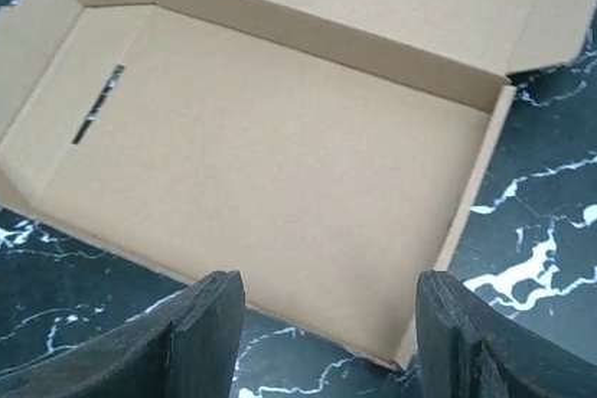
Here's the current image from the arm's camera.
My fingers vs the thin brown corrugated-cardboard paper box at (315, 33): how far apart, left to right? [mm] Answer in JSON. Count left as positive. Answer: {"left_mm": 9}
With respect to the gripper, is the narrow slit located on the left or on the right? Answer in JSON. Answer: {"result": "left"}
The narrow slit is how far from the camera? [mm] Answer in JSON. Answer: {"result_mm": 303}
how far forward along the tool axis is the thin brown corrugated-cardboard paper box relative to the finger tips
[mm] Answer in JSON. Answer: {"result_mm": 167}
